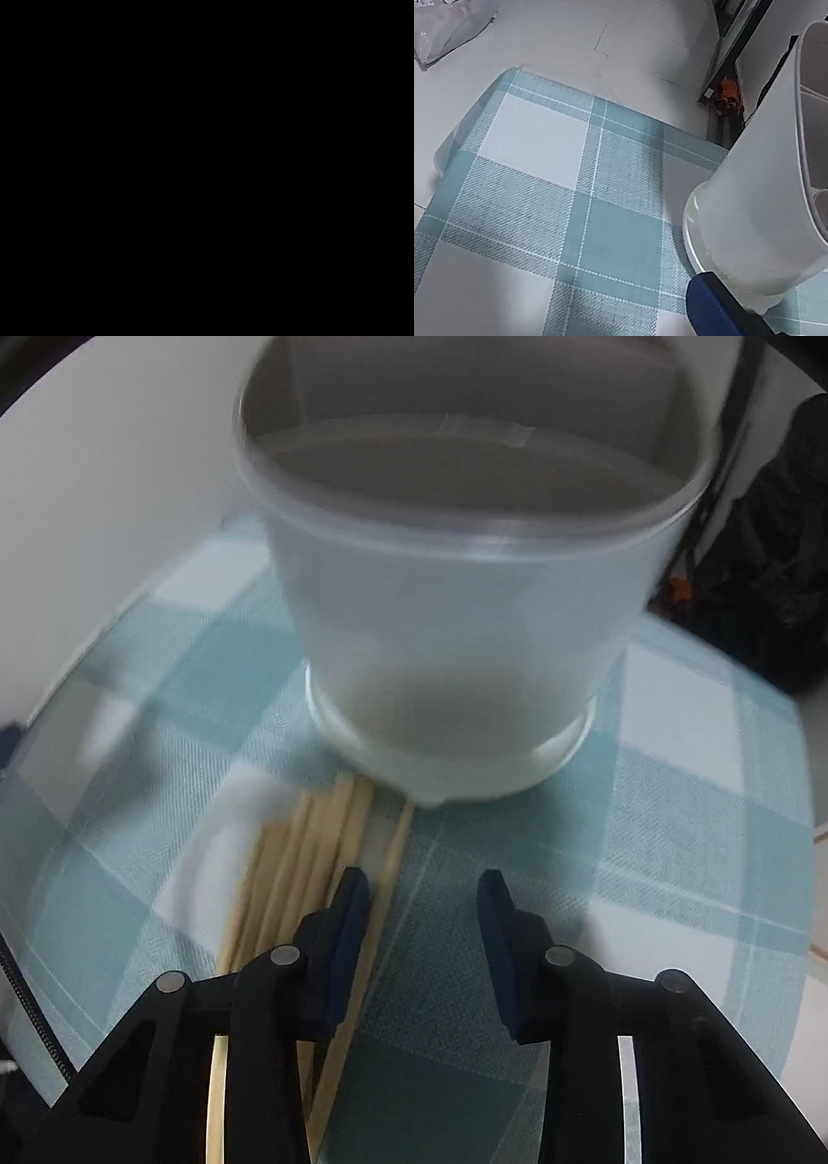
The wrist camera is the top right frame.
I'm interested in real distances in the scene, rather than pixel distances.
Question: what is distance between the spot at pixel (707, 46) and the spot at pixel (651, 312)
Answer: About 1.545m

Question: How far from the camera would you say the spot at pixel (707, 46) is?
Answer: About 1.569m

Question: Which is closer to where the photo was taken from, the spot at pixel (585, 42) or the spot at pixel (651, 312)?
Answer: The spot at pixel (651, 312)

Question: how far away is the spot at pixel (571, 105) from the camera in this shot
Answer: About 0.311m

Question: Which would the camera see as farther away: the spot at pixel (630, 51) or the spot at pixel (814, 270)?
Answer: The spot at pixel (630, 51)

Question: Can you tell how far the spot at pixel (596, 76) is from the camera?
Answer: About 1.085m

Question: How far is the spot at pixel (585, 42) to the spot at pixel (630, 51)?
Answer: About 0.172m

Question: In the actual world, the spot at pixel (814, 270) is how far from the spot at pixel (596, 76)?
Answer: About 0.969m

